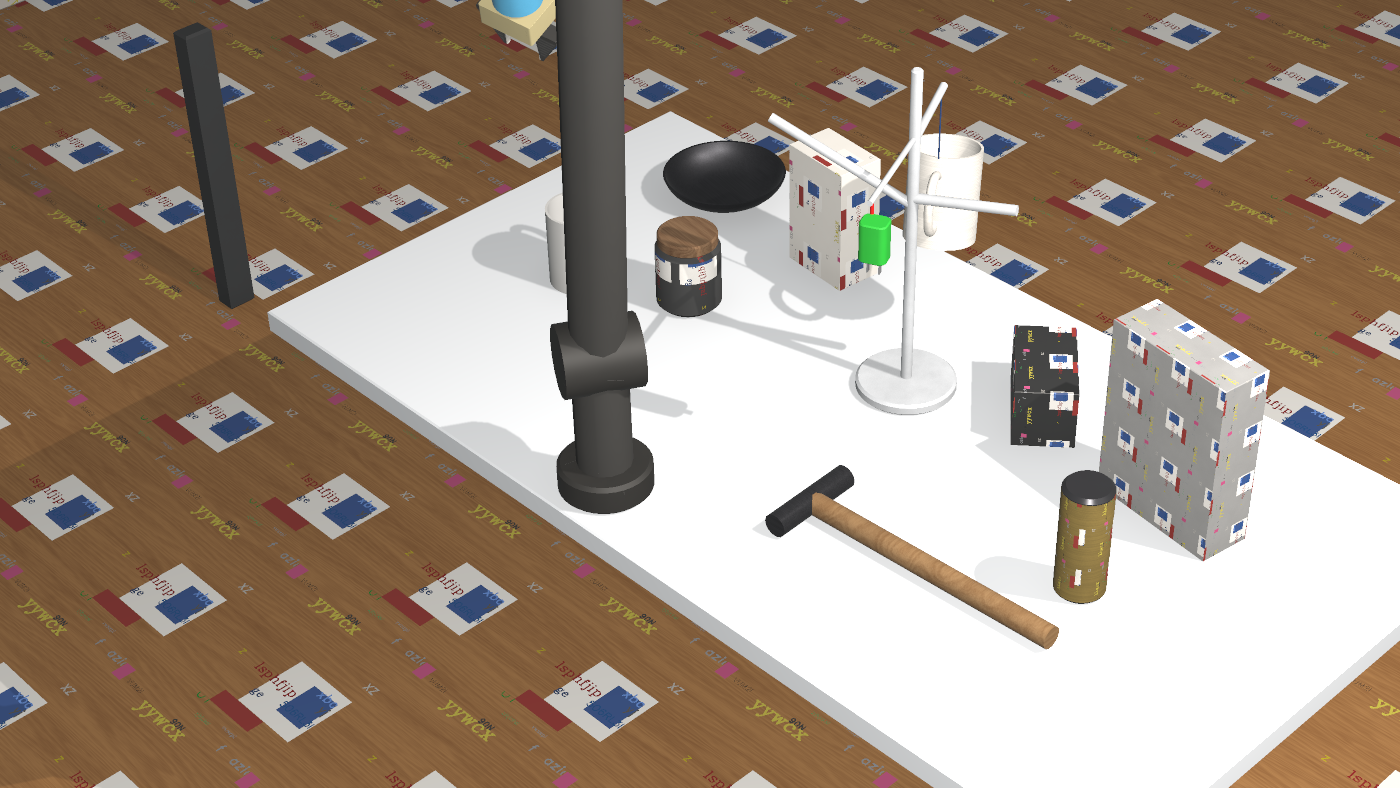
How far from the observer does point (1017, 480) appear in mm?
2533

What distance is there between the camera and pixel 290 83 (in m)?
4.545

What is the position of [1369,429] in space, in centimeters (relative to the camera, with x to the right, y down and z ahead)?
(101.2, 5.4, 361.9)

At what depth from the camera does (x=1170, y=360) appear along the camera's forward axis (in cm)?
234.5

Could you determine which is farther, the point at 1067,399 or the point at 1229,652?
the point at 1067,399

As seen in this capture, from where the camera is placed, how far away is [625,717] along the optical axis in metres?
3.160

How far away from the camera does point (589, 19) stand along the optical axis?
2122mm

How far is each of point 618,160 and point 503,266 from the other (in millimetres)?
659

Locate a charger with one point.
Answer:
(874, 240)

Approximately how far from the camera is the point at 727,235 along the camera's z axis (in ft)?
9.599

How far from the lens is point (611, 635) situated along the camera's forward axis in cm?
328.9

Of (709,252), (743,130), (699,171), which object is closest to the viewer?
(709,252)

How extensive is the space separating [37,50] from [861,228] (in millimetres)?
2765

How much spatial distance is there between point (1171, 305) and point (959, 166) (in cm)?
139.2

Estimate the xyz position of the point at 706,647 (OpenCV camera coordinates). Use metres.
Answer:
(0.009, 0.346, 3.265)

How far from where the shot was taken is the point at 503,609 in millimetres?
3336

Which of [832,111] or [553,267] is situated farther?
[832,111]

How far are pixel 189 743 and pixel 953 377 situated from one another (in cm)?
116.8

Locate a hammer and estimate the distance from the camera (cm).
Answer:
(904, 554), 240.7 cm
